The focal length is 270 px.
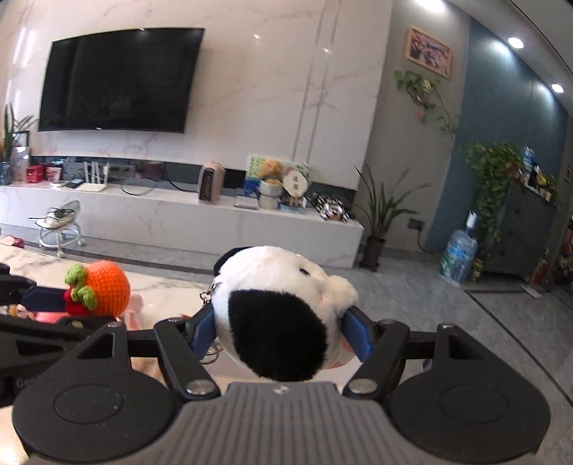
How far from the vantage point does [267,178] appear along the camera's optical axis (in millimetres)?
1703

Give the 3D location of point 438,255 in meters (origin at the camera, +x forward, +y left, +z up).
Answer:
(2.212, -1.362, -0.195)

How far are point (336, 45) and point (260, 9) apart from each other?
0.559 m

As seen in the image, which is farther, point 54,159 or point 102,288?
point 54,159

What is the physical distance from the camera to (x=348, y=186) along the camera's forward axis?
1.892 m

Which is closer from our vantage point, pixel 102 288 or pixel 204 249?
pixel 102 288

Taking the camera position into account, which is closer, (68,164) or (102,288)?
(102,288)

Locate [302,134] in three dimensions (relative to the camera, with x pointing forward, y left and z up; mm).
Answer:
(1720, -107, 640)

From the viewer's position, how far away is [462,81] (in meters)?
1.690

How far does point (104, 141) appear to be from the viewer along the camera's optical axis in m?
1.515

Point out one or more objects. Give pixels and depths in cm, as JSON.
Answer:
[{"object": "black-and-white plush panda keychain", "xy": [280, 310], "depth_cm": 10.5}]

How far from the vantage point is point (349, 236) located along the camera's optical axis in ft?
5.711

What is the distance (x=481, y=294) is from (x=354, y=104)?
1.772 m

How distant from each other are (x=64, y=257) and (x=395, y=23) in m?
2.713

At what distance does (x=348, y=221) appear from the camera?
175.2 centimetres

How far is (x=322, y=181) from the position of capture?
185.7 centimetres

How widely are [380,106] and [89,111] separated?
1.988 m

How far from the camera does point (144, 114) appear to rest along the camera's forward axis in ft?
4.672
